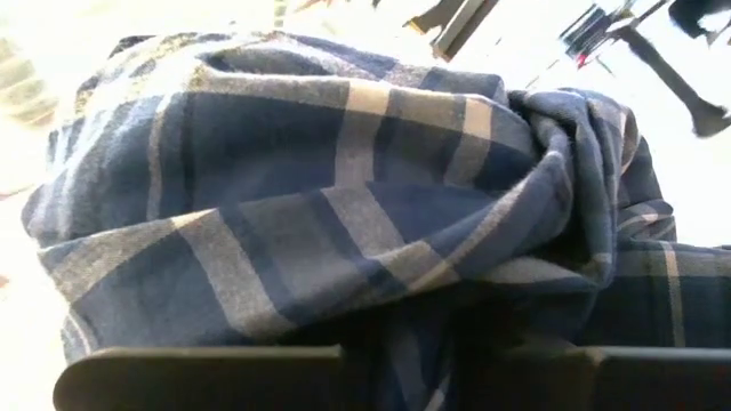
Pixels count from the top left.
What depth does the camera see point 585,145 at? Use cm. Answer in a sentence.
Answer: Point 585,145 appears at a camera distance of 7.7 cm.
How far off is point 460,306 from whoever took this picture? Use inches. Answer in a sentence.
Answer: Point 460,306 lies at roughly 2.7 in from the camera.
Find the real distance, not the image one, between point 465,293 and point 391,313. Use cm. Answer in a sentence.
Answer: Measured point to point, point 465,293 and point 391,313 are 1.4 cm apart.
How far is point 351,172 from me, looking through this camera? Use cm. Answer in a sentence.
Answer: Point 351,172 is at a depth of 7.1 cm.
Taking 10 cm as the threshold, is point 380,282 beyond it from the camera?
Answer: nope
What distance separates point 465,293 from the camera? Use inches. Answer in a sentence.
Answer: Point 465,293 lies at roughly 2.7 in from the camera.
